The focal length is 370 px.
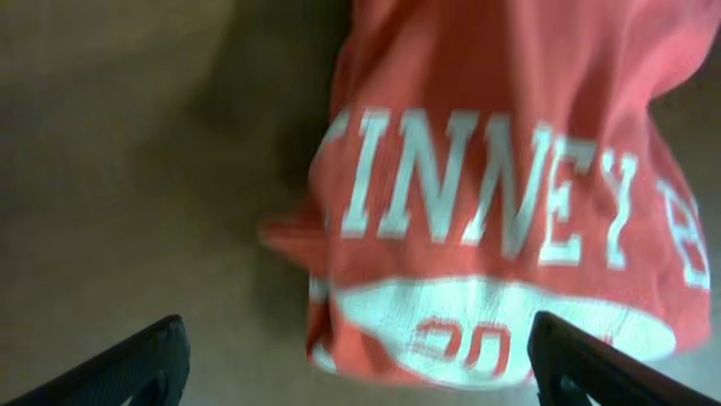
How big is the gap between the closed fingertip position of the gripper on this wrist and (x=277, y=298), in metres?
0.076

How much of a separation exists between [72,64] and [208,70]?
4.6 centimetres

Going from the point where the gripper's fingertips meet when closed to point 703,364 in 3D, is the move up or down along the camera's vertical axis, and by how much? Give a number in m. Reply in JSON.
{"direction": "down", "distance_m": 0.077}

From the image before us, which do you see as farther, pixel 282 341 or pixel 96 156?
pixel 282 341

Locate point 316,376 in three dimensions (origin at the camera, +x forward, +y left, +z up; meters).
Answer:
(0.171, 0.021, -0.081)

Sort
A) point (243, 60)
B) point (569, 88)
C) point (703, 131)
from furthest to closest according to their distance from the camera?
point (703, 131)
point (243, 60)
point (569, 88)

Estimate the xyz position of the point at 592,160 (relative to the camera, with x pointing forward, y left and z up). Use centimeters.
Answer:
(12.9, -8.2, 1.5)

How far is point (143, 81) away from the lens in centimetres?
13.9

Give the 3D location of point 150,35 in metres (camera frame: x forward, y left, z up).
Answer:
(0.138, 0.080, 0.064)

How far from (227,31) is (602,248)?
0.537ft

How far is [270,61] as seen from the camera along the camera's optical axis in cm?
15.1

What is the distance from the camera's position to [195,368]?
155 mm

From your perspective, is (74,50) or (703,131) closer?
(74,50)

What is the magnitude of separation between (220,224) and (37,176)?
6.6 centimetres

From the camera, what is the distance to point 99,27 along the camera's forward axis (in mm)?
133

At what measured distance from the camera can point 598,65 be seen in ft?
0.418

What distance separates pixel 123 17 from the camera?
13.5 cm

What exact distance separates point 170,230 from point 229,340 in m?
0.053

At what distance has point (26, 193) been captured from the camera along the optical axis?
13.2cm

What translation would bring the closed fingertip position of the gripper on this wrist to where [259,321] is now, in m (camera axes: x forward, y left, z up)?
(0.065, 0.044, -0.018)

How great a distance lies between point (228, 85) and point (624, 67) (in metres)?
0.151

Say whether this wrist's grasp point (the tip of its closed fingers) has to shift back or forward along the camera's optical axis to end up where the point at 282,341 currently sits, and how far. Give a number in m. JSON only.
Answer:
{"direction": "forward", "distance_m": 0.069}

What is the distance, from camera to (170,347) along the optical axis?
0.285 ft

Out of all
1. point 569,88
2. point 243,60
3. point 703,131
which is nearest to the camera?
point 569,88

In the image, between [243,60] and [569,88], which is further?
[243,60]

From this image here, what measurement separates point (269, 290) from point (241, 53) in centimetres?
10.0

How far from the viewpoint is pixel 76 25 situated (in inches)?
5.15
